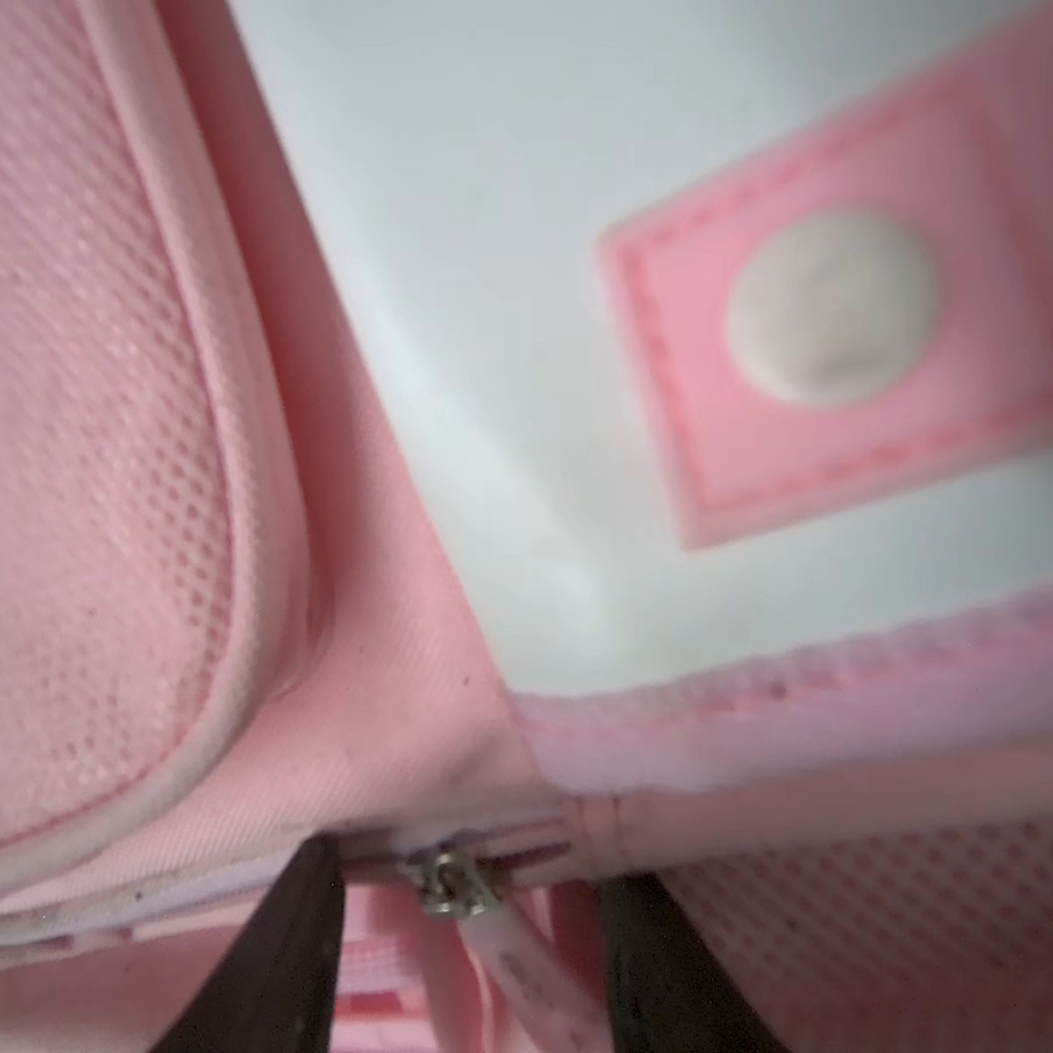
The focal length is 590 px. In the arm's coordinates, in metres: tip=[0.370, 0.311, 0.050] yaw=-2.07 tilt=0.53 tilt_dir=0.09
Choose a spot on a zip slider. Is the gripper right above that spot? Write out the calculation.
Zip slider: at (447, 890)
Spot straight below the gripper: (466, 864)
Error right in the picture ≈ 0.001 m
Error up in the picture ≈ 0.003 m
Picture right, in the arm's axes = (cos(yaw), sin(yaw)) = (cos(-2.07), sin(-2.07)) = (-0.479, -0.878)
Picture up, in the arm's axes = (-sin(yaw), cos(yaw)) = (0.878, -0.479)
Move = error right · picture right + error up · picture up = 0.001 · (-0.479, -0.878) + 0.003 · (0.878, -0.479) = (0.002, -0.002) m
Goal = tip + move = (0.370, 0.311) + (0.002, -0.002) = (0.372, 0.309) m
Length of the move = √(0.002² + (-0.002)²) = 0.003 m
Lined up (within 0.02 m)? 0.003 < 0.02, so yes
